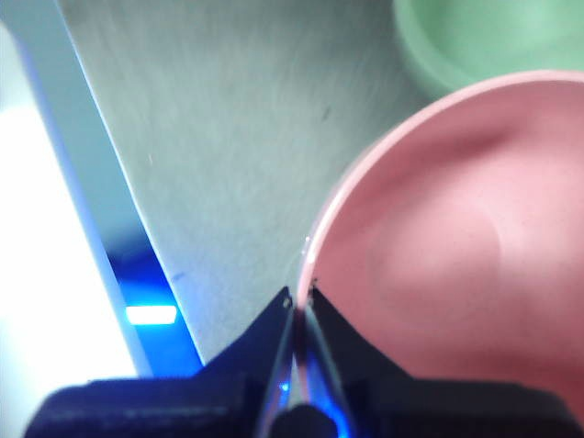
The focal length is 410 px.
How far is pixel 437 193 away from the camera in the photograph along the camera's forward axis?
177mm

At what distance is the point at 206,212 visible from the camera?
277 mm

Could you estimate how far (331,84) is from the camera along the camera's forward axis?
282mm

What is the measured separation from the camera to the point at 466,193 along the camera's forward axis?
17.7 centimetres

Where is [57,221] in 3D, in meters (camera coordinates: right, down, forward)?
(-0.157, 0.002, 0.281)

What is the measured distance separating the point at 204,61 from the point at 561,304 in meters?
0.256

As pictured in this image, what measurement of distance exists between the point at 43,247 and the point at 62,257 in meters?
0.015

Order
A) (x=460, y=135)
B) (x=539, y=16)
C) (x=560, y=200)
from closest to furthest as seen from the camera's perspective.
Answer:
(x=460, y=135), (x=560, y=200), (x=539, y=16)

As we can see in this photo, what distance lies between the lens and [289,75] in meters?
0.284

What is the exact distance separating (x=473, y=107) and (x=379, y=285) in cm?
8.3

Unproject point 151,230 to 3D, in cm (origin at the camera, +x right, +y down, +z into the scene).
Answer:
(-9.3, 0.8, 27.8)

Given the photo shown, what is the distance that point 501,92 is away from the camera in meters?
0.123

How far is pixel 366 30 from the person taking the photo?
28.5cm

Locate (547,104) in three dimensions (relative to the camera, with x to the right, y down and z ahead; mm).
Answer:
(84, -38, 136)

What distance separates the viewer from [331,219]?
11.8 centimetres

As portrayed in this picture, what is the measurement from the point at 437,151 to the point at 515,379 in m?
0.100

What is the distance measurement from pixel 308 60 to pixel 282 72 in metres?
0.020

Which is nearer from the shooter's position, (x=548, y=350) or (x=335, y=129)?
(x=548, y=350)

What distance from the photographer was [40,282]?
27.7cm

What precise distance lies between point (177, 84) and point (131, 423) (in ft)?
0.885

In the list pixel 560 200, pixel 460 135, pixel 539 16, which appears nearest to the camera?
pixel 460 135

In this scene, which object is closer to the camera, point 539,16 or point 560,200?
point 560,200
